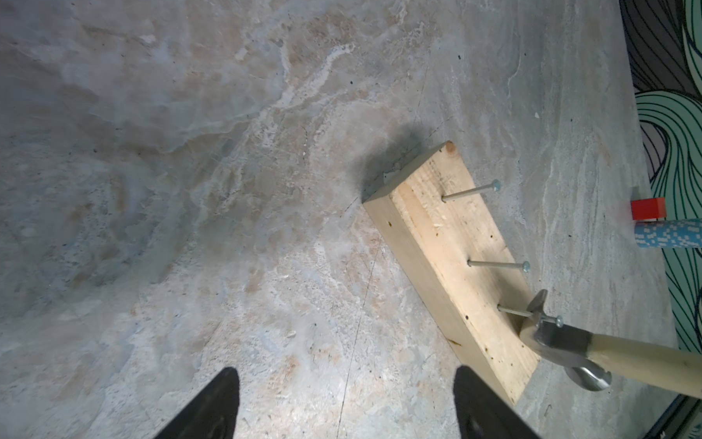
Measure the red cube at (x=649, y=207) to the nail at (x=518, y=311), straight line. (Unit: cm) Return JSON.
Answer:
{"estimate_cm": 40.4}
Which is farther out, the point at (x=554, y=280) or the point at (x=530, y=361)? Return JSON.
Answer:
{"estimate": "point at (x=554, y=280)"}
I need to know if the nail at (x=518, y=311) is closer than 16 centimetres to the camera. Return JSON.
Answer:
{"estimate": false}
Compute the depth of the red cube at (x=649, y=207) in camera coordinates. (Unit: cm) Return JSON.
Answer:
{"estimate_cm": 42.4}
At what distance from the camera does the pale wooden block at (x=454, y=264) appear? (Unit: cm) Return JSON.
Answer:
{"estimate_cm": 20.4}
